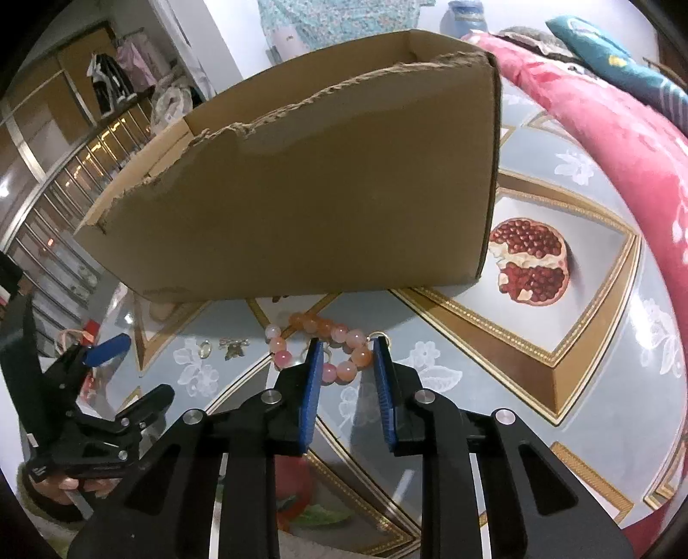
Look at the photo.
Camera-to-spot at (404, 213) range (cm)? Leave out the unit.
9.4
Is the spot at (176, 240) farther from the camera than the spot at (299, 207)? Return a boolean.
True
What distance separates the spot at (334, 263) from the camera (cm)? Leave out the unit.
12.6
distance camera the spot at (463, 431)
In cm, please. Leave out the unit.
6.0
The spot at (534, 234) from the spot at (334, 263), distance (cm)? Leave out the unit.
11.7
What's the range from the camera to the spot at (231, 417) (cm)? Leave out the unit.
6.6
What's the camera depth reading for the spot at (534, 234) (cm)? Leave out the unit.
12.7
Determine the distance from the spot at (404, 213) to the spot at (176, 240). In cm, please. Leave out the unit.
11.5
